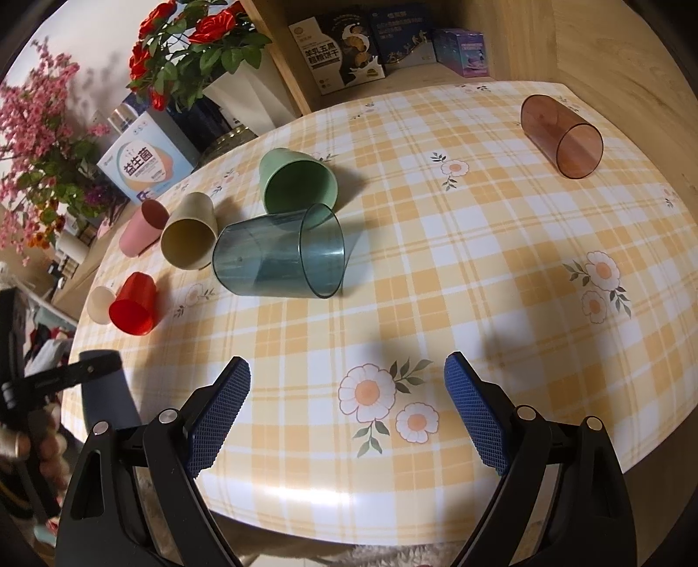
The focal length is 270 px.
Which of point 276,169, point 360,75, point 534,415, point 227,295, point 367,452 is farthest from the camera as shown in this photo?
point 360,75

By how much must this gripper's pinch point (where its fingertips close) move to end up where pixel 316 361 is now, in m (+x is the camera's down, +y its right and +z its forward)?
(0.016, -0.021, 0.063)

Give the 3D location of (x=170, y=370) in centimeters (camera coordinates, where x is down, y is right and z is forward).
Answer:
(8.7, -18.6, 23.7)

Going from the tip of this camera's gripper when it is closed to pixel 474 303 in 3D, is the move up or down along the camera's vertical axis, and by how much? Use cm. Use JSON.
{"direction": "up", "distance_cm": 2.7}

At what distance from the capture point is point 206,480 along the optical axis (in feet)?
0.54

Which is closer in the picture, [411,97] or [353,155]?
[353,155]

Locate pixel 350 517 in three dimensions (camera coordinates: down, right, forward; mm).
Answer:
(145, 4, 127)

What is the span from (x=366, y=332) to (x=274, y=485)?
0.13 meters

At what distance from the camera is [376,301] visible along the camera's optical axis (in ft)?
0.66

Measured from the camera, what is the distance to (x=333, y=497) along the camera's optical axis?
137 mm

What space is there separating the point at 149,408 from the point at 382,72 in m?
0.80

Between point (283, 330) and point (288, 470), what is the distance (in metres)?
0.11

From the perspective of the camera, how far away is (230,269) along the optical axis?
19.6cm

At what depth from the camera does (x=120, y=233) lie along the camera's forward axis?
0.57 metres

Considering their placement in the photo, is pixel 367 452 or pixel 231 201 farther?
pixel 231 201

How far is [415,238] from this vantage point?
0.712 feet

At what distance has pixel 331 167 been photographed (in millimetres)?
313

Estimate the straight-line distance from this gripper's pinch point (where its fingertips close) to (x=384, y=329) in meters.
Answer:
0.07

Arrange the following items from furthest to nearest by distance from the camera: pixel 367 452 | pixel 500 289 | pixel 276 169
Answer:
pixel 276 169
pixel 500 289
pixel 367 452

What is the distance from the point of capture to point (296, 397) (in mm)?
182

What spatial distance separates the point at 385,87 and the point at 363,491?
26.92 inches

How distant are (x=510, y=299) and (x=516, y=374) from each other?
0.175ft

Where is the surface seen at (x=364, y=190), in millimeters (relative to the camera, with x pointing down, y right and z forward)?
(-103, 21, 268)

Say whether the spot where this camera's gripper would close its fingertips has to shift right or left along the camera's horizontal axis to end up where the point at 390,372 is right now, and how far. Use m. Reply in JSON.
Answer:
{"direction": "right", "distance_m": 0.029}

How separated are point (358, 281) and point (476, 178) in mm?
160

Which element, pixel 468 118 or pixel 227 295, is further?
pixel 468 118

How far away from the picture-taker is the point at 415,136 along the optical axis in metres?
0.30
